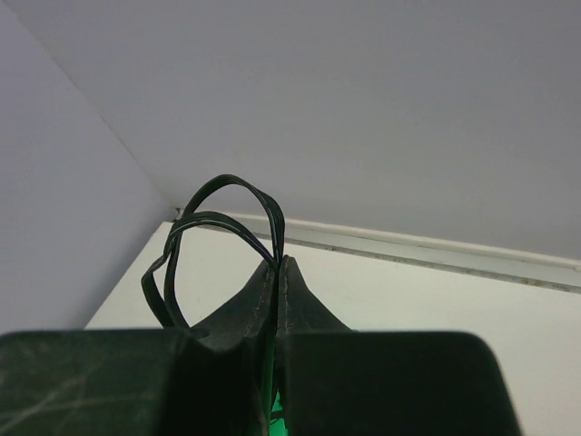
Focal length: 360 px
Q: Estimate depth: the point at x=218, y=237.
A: 57.2 cm.
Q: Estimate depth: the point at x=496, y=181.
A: 35.3 cm.
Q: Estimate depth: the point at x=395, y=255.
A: 46.3 cm.
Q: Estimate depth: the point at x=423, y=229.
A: 45.4 cm.
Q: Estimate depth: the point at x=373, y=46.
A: 29.1 cm.
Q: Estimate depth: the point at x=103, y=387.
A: 3.1 cm.
